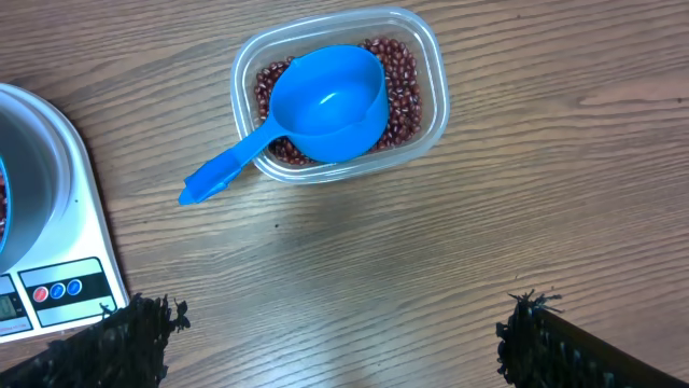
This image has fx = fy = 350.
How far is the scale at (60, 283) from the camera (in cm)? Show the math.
Physical size: about 19.0 cm
Edges: (64, 116), (64, 330)
Apparent size = 330 - 116 = 214 px
Distance = focal length * physical size / apparent size = 350 * 19.0 / 214 = 31.1 cm
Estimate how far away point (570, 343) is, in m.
0.07
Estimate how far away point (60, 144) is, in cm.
28.2
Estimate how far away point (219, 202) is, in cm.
32.8
